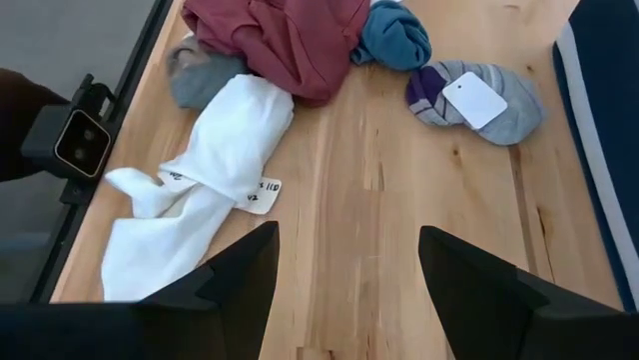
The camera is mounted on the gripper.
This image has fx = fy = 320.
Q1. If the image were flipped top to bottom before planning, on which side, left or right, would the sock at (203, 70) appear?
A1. left

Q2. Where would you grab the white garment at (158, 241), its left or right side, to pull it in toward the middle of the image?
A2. right

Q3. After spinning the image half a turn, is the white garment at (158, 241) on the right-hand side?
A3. yes

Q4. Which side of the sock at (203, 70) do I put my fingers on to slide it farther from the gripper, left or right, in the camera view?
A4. right

